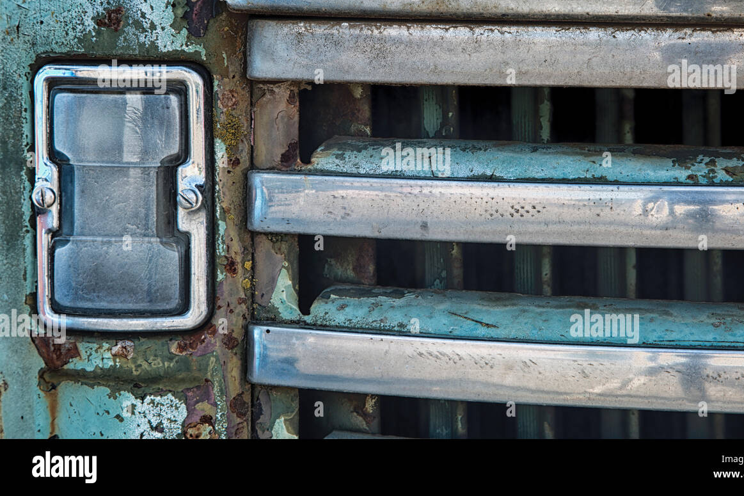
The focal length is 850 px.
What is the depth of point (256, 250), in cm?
38.4
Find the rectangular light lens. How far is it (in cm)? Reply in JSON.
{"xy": [119, 198], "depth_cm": 36.5}
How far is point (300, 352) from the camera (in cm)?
37.3
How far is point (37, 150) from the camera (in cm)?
36.6
